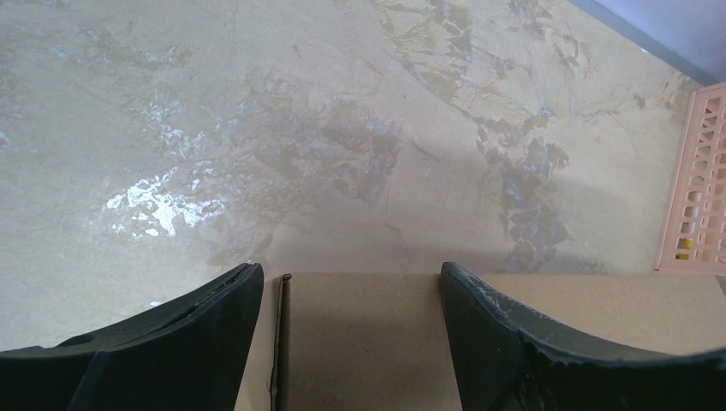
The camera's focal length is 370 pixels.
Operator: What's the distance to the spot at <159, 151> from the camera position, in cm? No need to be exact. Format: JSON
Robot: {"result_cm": 27}
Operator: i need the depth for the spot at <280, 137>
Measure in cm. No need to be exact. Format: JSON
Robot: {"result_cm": 30}
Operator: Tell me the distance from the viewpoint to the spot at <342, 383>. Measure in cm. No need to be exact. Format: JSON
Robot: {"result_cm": 13}
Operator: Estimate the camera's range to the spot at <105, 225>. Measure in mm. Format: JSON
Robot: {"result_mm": 259}
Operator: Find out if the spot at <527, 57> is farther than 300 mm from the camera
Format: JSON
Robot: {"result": true}
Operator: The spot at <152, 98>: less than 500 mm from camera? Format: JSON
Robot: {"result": true}
